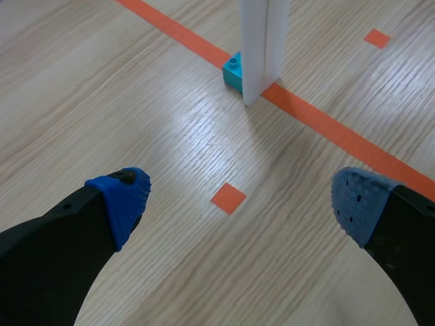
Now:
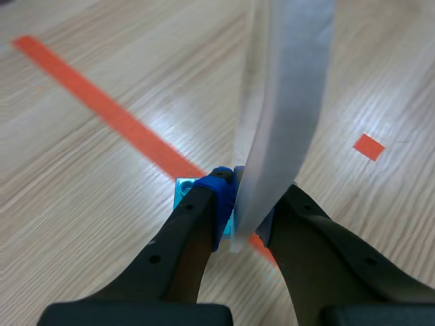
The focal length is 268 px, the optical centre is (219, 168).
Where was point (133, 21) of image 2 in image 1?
out of view
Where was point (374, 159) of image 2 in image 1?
[381, 47]
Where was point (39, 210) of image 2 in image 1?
[121, 90]
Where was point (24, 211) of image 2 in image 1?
[111, 91]
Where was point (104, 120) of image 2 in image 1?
[161, 31]
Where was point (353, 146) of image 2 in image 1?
[364, 38]
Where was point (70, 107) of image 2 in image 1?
[135, 23]
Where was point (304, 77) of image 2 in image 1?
out of view
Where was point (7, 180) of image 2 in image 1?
[97, 73]
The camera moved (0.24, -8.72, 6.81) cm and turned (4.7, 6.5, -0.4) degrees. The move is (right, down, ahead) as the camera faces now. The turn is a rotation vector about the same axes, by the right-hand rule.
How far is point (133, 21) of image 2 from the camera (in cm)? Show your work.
Match in image 1: out of view, so can't triangulate
Estimated depth ≈ 28.8 cm
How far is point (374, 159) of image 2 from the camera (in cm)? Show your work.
Match in image 1: (381, 47)
Lens distortion: small
With the camera's turn undone = (381, 47) rotated by (-4.7, -6.5, 0.4) degrees = (338, 80)
Parallax in y = 80 - 159 = -79 px
Pixels from centre = 80 - 168 = -88 px
Depth = (focal length × move down - pixels from centre × move ahead) / parallax = (268 × (-8.72) - (-88) × 6.81) / (-79) = (-2336.96 - (-599.28)) / (-79) = -1737.68 / (-79) = 22.0 cm
